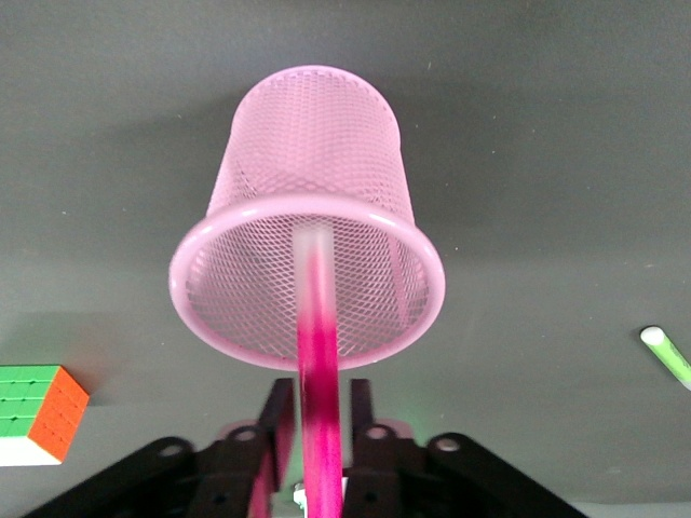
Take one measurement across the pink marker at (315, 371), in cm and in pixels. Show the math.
Actual size ≈ 1.3 cm
Opposite edges: (300, 372), (337, 371)
Size in the image = √((337 − 300)² + (372 − 371)²) = 37 px
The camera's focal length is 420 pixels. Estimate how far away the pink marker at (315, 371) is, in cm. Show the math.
Distance = focal length × actual size ÷ size in the image = 420 × 1.3 ÷ 37 = 14.8 cm
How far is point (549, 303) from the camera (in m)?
0.306
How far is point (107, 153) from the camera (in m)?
0.205
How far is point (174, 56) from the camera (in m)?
0.173
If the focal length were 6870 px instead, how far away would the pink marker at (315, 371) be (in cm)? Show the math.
Distance = focal length × actual size ÷ size in the image = 6870 × 1.3 ÷ 37 = 241.4 cm
